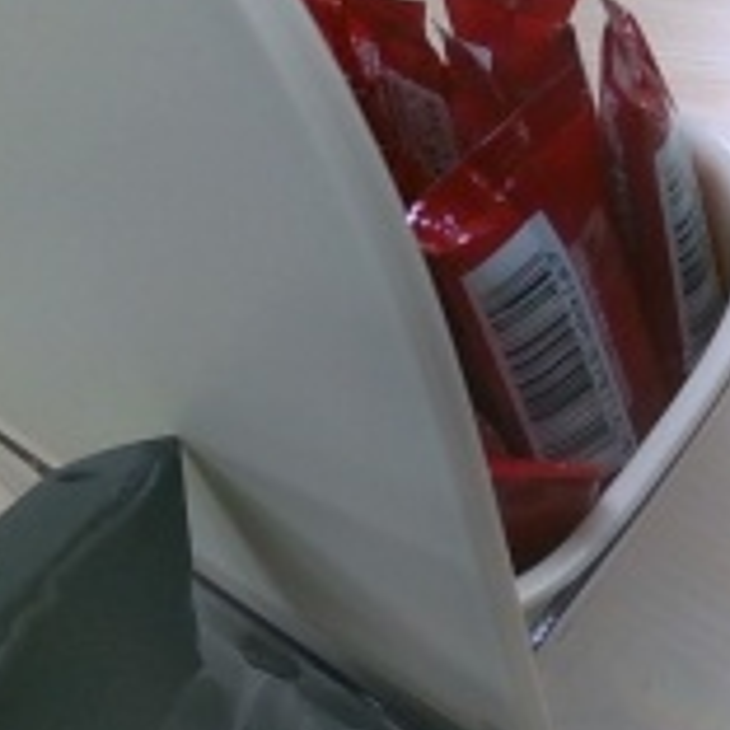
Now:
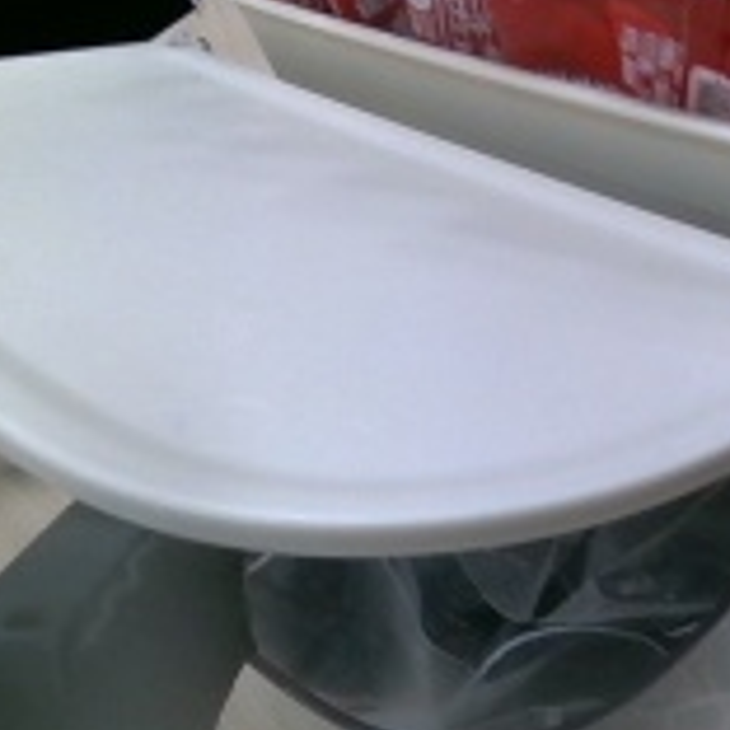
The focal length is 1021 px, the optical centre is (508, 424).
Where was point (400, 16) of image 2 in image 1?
hidden
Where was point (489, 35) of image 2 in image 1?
hidden
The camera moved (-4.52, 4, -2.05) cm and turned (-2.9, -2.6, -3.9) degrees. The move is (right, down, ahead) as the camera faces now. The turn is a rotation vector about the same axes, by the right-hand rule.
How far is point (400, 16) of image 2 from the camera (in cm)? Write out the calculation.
Same point in image 1: hidden, so can't triangulate
Depth ≈ 17.0 cm
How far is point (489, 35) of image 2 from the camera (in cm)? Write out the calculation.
Same point in image 1: hidden, so can't triangulate
Depth ≈ 15.3 cm
